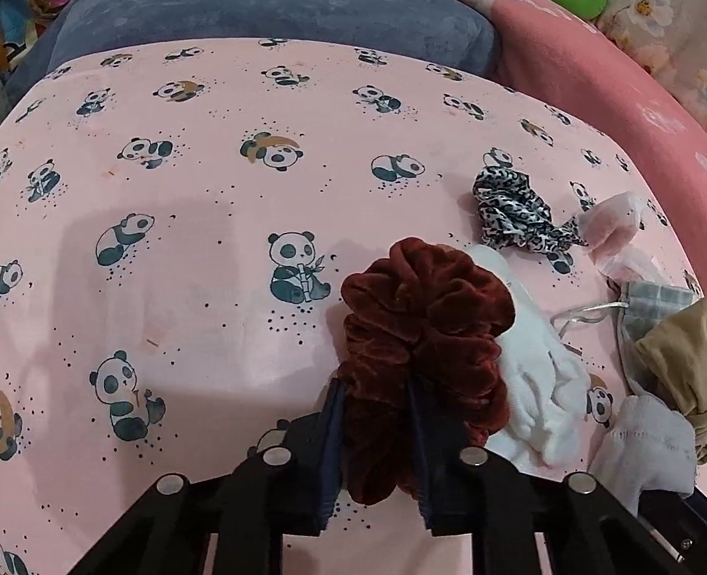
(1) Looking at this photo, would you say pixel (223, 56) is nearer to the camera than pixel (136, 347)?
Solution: No.
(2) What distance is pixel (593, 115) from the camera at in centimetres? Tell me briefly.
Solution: 39.9 cm or so.
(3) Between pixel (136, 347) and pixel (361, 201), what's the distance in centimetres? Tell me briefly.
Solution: I get 12.2 cm.
